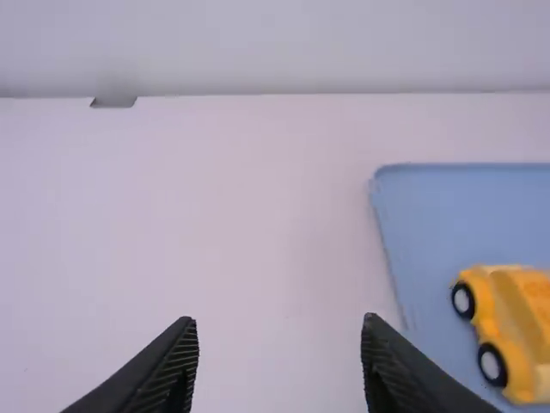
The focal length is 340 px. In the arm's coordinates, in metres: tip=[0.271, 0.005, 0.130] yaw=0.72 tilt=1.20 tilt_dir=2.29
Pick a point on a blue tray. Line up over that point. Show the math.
Blue tray: at (429, 206)
Where the gripper would land: below the image
Gap right in the image ≈ 0.156 m
Gap up in the image ≈ 0.202 m
Image right, in the arm's axes = (cos(yaw), sin(yaw)) = (cos(0.72), sin(0.72)) = (0.752, 0.659)
Image up, in the arm's axes = (-sin(yaw), cos(yaw)) = (-0.659, 0.752)
Move = gap right * image right + gap up * image up = 0.156 * (0.752, 0.659) + 0.202 * (-0.659, 0.752) = (-0.016, 0.255) m
Target = tip + move = (0.271, 0.005) + (-0.016, 0.255) = (0.255, 0.260) m
Distance to move = sqrt((-0.016)^2 + 0.255^2) = 0.256 m
Lined up already (within 0.02 m)? 0.256 >= 0.02, so no
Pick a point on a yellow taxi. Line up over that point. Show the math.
Yellow taxi: at (507, 331)
Where the gripper would land: below the image
Gap right in the image ≈ 0.156 m
Gap up in the image ≈ 0.056 m
Image right, in the arm's axes = (cos(yaw), sin(yaw)) = (cos(0.72), sin(0.72)) = (0.752, 0.659)
Image up, in the arm's axes = (-sin(yaw), cos(yaw)) = (-0.659, 0.752)
Move = gap right * image right + gap up * image up = 0.156 * (0.752, 0.659) + 0.056 * (-0.659, 0.752) = (0.080, 0.145) m
Target = tip + move = (0.271, 0.005) + (0.080, 0.145) = (0.351, 0.150) m
Distance to move = sqrt(0.080^2 + 0.145^2) = 0.166 m
Lined up already (within 0.02 m)? 0.166 >= 0.02, so no
